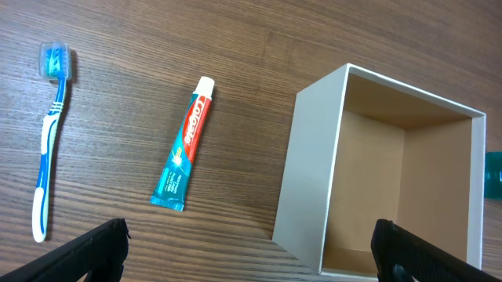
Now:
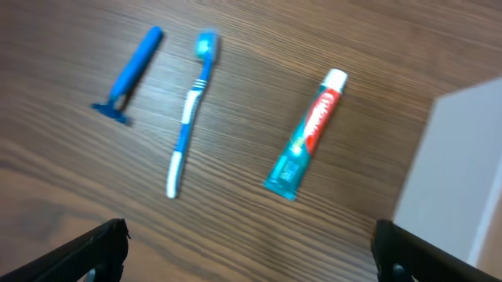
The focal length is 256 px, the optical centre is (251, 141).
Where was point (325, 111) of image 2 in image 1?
[197, 118]
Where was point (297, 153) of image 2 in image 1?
[179, 163]
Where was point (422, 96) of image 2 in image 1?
[285, 92]
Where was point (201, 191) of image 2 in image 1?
[80, 224]
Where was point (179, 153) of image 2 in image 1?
[41, 189]
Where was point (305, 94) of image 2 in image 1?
[180, 103]
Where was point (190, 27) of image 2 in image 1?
[33, 42]
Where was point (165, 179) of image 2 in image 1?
[29, 222]
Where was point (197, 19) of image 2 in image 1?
[41, 33]
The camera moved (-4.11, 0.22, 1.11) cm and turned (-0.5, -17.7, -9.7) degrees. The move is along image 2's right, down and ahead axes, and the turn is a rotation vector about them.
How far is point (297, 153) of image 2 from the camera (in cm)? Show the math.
Match in image 1: (179, 163)
Lens distortion: small
Without the rotation = (179, 163) rotated by (0.5, 17.7, 9.7) degrees = (257, 155)
Disparity in x = 257 − 297 = -40 px
Pixels from centre = 257 − 251 = 6 px
Depth = (focal length × move right − pixels from centre × move ahead) ÷ disparity = (256 × (-4.11) − 6 × 1.11) ÷ (-40) = (-1052.16 − 6.66) ÷ (-40) = -1058.82 ÷ (-40) = 26.5 cm
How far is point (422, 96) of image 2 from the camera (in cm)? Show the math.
Match in image 1: (285, 92)
Lens distortion: small
Without the rotation = (285, 92) rotated by (0.5, 17.7, 9.7) degrees = (381, 99)
Disparity in x = 381 − 422 = -41 px
Pixels from centre = 381 − 251 = 130 px
Depth = (focal length × move right − pixels from centre × move ahead) ÷ disparity = (256 × (-4.11) − 130 × 1.11) ÷ (-41) = (-1052.16 − 144.3) ÷ (-41) = -1196.46 ÷ (-41) = 29.2 cm
